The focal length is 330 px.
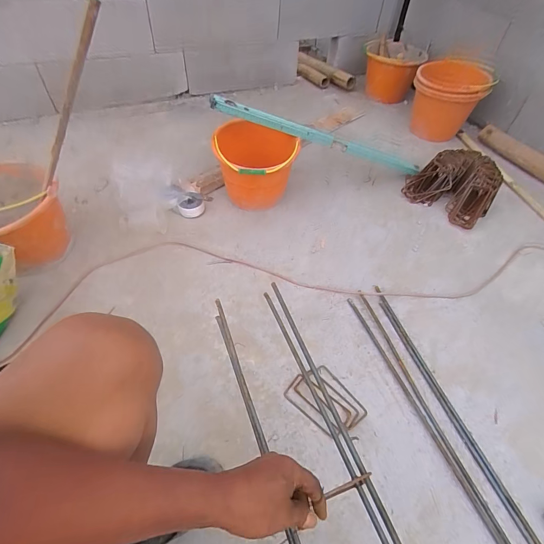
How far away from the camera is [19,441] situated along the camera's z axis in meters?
0.274

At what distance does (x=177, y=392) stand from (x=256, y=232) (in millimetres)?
559

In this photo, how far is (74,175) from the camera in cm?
155.9

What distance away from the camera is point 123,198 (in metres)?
1.171

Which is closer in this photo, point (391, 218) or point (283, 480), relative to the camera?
point (283, 480)

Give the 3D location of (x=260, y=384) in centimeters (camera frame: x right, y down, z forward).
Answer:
(-2.7, 27.1, 78.4)

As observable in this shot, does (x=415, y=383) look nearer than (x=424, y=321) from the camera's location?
Yes

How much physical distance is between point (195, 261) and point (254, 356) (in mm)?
384

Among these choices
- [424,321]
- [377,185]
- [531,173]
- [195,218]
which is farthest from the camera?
[531,173]

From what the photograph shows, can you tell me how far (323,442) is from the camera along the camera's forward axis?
28.27 inches

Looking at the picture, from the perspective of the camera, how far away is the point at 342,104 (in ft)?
5.996

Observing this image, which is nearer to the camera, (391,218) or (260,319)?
(260,319)

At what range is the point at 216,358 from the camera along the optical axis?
0.820 metres

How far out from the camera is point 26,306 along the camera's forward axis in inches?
41.62

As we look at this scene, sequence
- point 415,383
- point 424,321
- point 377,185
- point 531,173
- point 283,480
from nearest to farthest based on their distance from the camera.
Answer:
1. point 283,480
2. point 415,383
3. point 424,321
4. point 377,185
5. point 531,173

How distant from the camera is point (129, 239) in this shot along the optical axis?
3.652ft

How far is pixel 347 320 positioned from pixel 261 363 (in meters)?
0.267

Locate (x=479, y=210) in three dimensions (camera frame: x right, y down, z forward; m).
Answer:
(0.755, -0.224, 1.191)

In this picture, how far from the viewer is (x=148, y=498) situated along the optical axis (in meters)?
0.280

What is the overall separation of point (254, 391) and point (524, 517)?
1.934 ft

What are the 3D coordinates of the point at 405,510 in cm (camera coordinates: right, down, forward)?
(26.3, 47.0, 64.4)

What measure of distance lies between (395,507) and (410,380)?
27.1cm

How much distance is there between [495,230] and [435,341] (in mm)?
559
